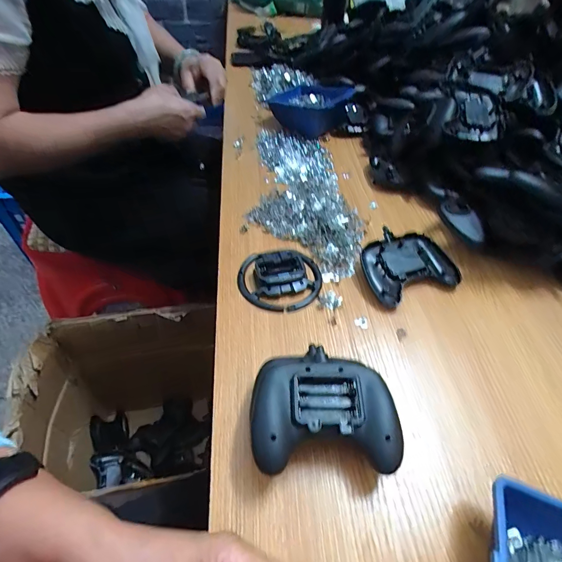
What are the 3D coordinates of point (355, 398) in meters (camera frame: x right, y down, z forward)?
(0.063, 0.099, 0.304)

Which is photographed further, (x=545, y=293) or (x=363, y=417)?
(x=545, y=293)

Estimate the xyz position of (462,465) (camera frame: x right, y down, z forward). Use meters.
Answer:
(0.166, 0.168, 0.331)

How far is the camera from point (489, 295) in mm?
460

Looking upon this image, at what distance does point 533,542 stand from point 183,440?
0.897m

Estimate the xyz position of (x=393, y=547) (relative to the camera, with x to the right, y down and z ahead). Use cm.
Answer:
(8.8, 20.8, 28.4)

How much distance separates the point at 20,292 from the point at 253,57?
3.743ft

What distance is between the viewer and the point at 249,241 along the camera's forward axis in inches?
19.93

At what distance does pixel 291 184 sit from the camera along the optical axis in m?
0.606

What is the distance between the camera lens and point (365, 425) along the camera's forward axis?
293 millimetres

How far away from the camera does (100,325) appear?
29.41 inches

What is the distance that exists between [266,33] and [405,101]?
699mm

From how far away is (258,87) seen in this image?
0.843 metres

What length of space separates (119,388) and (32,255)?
0.389 metres

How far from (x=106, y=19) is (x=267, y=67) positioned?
43.1 cm

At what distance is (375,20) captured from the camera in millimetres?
821

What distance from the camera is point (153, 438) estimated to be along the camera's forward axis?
99.2 centimetres

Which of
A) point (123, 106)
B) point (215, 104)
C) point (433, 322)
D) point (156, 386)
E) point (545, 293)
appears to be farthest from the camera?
point (156, 386)

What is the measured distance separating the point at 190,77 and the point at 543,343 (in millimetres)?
682

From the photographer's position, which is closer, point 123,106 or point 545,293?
point 545,293

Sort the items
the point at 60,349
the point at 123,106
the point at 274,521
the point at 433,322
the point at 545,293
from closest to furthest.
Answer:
the point at 274,521
the point at 433,322
the point at 545,293
the point at 123,106
the point at 60,349

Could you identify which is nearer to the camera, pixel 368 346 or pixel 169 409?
pixel 368 346

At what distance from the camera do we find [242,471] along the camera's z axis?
12.26 inches
